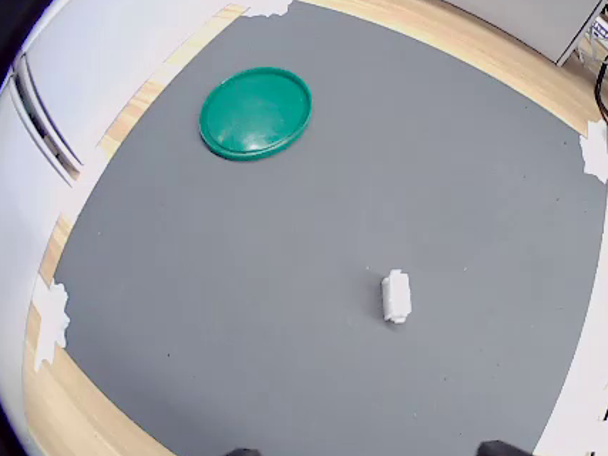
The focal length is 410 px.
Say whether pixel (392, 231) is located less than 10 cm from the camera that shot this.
no
